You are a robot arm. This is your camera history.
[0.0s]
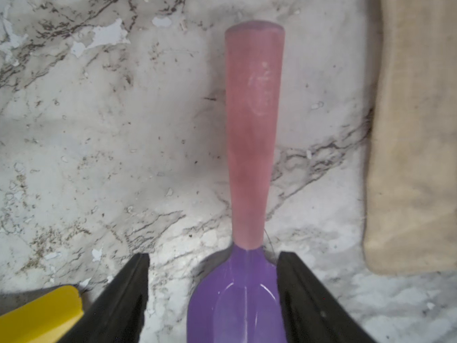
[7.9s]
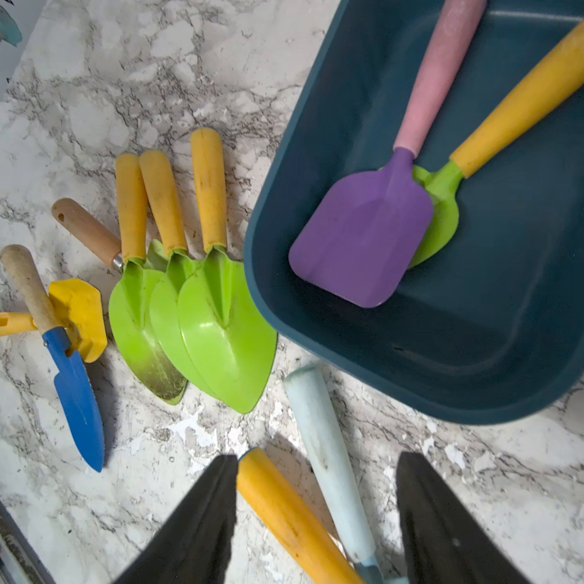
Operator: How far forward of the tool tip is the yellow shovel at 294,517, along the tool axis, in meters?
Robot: 0.052 m
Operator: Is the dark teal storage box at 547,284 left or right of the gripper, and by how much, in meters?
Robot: 0.128 m to the right
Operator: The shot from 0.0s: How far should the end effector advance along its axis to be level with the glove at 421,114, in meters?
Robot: 0.054 m
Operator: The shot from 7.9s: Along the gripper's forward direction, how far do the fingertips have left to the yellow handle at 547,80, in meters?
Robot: 0.134 m
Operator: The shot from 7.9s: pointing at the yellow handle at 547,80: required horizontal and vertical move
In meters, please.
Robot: 0.121 m to the right / 0.102 m up
